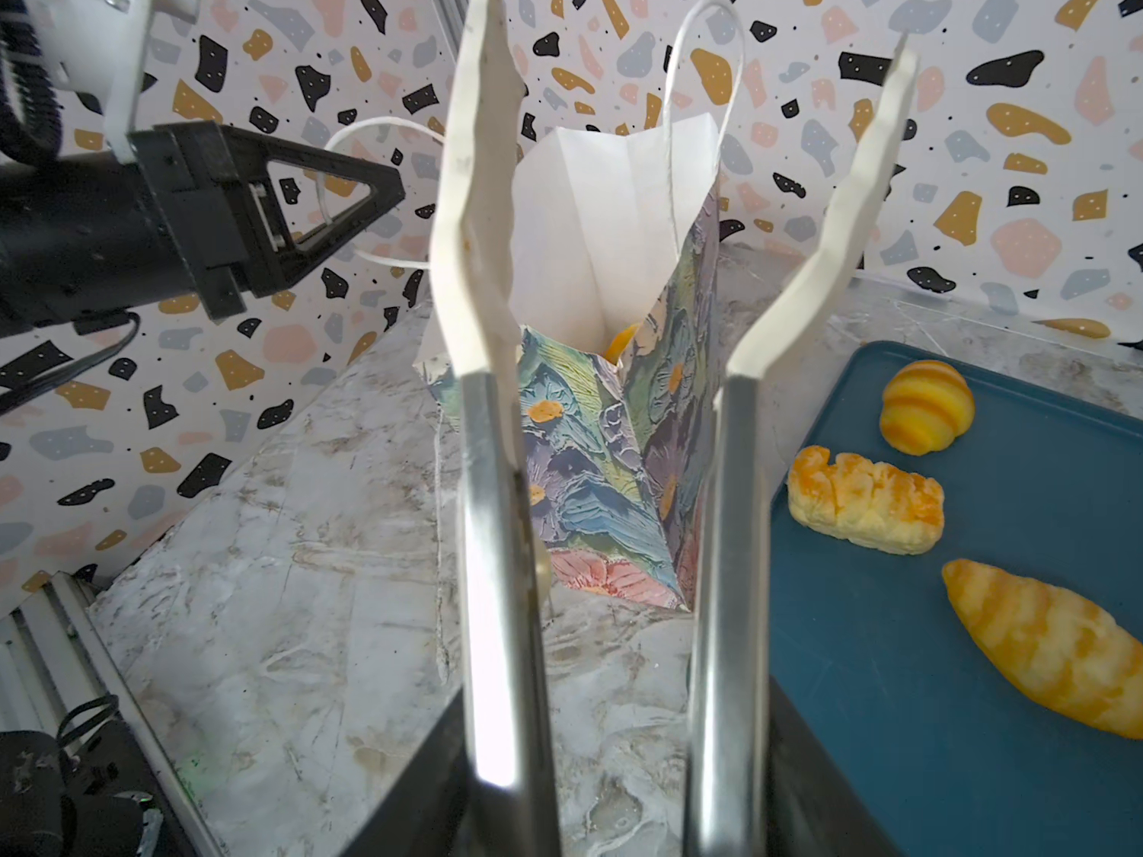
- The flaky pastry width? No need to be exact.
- 62 mm
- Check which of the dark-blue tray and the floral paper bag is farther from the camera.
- The dark-blue tray
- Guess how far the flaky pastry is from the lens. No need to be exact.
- 384 mm
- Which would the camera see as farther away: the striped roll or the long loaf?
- The striped roll
